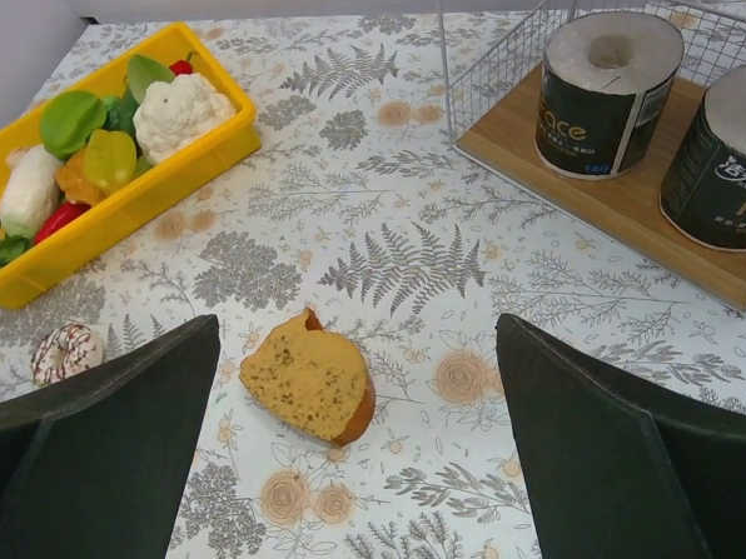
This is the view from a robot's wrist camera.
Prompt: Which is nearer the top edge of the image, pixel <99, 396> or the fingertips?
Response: the fingertips

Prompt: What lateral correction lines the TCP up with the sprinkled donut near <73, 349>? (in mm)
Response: left by 276 mm

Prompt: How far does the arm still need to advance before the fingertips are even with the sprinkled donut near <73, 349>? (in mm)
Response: about 156 mm

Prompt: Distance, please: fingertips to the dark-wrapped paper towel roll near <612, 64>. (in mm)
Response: about 352 mm

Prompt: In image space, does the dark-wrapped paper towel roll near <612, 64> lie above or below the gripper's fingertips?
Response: above

